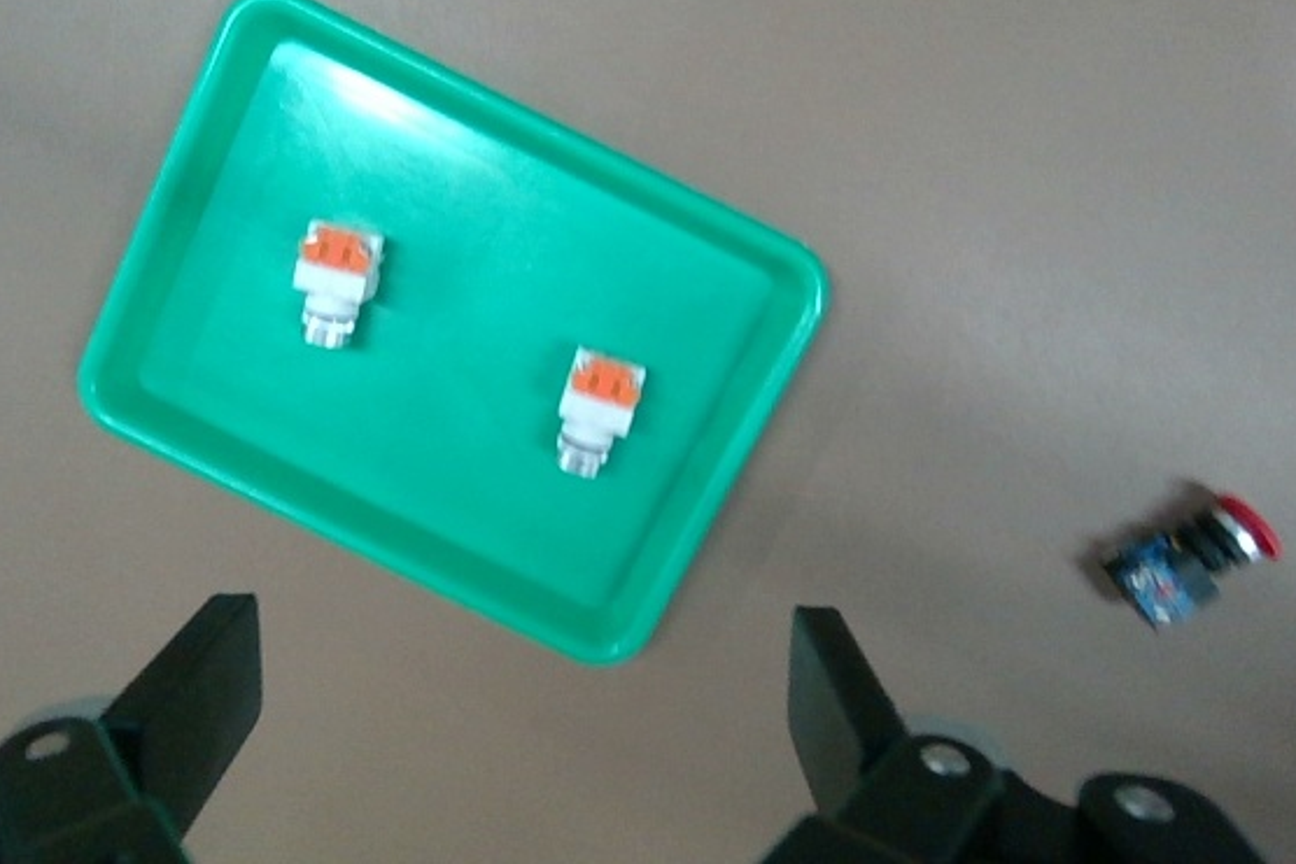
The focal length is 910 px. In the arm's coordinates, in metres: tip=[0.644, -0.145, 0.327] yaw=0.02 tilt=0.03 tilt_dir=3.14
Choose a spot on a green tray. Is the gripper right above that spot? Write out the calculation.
Green tray: pixel (537, 245)
Going straight down, the gripper lands at: (579, 385)
Offset right in the image ≈ -0.022 m
Offset up in the image ≈ 0.071 m
Image right, in the arm's axes = (cos(yaw), sin(yaw)) = (cos(0.02), sin(0.02)) = (1.000, 0.020)
Image up, in the arm's axes = (-sin(yaw), cos(yaw)) = (-0.020, 1.000)
Move = offset right × image right + offset up × image up = -0.022 × (1.000, 0.020) + 0.071 × (-0.020, 1.000) = (-0.023, 0.071) m
New position = tip + move = (0.644, -0.145) + (-0.023, 0.071) = (0.621, -0.074) m
Distance to move = √((-0.023)² + 0.071²) = 0.075 m
Lined up (within 0.02 m)? 0.075 ≥ 0.02, so no
